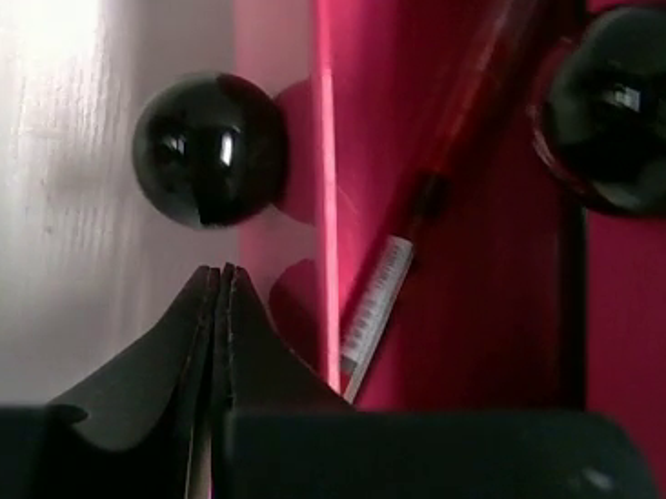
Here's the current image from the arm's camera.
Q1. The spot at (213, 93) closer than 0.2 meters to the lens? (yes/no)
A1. Yes

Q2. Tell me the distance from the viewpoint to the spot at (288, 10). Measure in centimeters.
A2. Maybe 12.6 centimeters.

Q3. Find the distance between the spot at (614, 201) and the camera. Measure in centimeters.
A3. Around 10.1 centimeters.

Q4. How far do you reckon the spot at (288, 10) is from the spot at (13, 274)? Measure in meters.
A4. My estimate is 0.130 meters.

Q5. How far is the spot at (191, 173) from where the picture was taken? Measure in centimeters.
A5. The spot at (191, 173) sits about 12.4 centimeters away.

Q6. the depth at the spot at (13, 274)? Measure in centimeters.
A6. It's roughly 20.7 centimeters from the lens.

